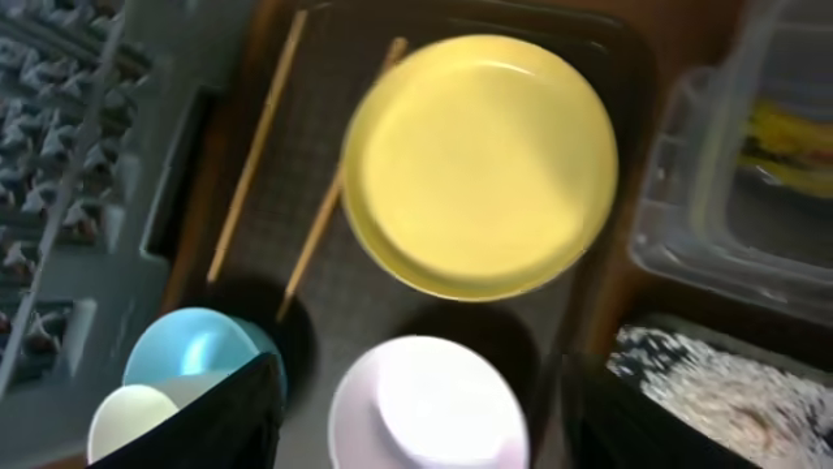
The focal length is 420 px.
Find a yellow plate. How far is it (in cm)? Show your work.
Location: (478, 162)
Edge pixels: (344, 168), (616, 168)
Size in pixels = 616 - 344 = 272 px
Physical size ≈ 18.6 cm
Distance from the camera = focal length × physical size / size in pixels = 420 × 18.6 / 272 = 28.7 cm
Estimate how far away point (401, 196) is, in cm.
31.6
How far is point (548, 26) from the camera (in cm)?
30.6
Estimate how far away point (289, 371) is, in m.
0.324
